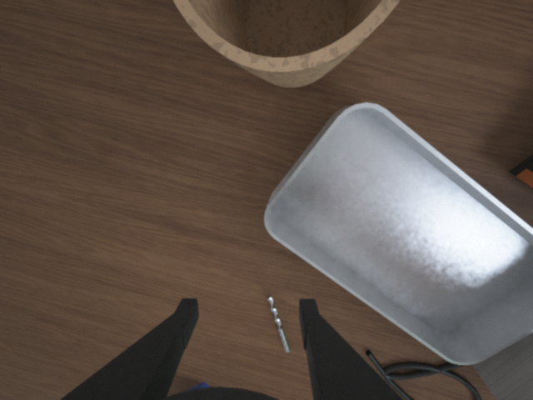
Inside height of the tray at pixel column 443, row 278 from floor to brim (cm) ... 2.7
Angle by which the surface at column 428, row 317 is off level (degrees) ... 0
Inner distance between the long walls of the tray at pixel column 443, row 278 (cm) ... 9.7
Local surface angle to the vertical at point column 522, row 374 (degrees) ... 0
